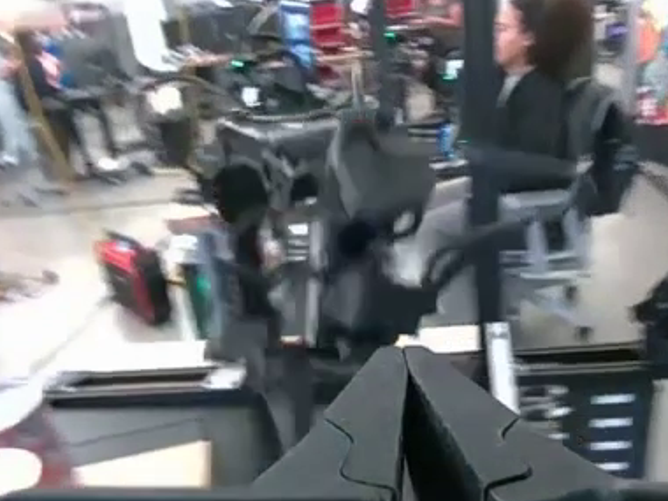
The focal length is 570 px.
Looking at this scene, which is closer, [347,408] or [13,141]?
[347,408]

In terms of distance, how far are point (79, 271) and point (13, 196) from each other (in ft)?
5.871

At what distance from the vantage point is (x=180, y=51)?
16.431 ft

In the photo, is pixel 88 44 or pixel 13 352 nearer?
pixel 13 352

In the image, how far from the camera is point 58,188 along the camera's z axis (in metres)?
5.444

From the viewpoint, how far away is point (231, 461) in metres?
0.770

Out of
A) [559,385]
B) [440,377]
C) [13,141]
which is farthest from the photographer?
[13,141]

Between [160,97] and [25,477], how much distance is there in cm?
517.5

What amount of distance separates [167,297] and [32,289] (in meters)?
1.374

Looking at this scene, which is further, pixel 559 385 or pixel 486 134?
pixel 559 385

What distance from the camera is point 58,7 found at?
4725 millimetres

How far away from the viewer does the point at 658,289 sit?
29.07 inches

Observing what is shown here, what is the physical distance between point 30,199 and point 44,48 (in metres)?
1.409

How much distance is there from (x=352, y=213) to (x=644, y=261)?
9.912ft

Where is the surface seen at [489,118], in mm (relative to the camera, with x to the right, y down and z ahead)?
(184, -155, 673)

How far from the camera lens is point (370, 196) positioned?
1.155 feet

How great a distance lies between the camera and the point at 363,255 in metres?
0.378

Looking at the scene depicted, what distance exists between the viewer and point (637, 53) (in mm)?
3908

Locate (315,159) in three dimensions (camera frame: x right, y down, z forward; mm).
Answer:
(-13, -67, 424)

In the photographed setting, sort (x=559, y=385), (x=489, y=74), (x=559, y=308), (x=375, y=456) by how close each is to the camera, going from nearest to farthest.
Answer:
(x=375, y=456)
(x=489, y=74)
(x=559, y=385)
(x=559, y=308)

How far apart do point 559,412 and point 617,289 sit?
2.144 meters

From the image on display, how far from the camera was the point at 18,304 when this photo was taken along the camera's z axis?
3.667 meters

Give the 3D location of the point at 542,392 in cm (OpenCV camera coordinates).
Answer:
(30.9, 21.1, 82.1)
